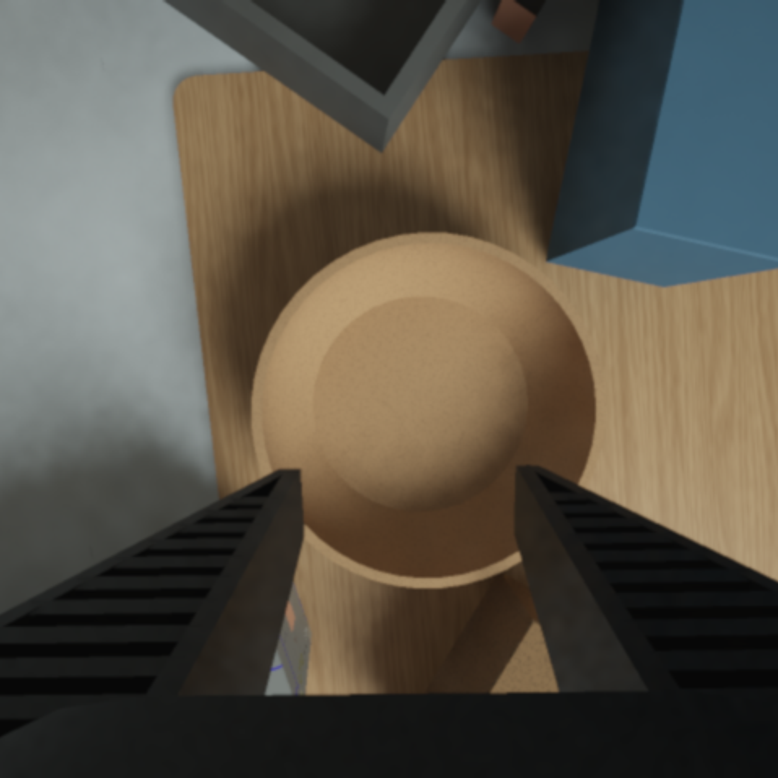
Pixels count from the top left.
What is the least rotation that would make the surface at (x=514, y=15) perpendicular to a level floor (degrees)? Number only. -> 0
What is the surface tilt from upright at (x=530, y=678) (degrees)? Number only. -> 90
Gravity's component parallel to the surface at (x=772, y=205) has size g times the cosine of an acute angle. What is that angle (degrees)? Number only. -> 90
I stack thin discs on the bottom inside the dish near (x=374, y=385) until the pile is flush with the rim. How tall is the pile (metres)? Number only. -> 0.038
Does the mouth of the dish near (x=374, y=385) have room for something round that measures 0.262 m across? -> no
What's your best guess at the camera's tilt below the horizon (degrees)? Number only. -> 84
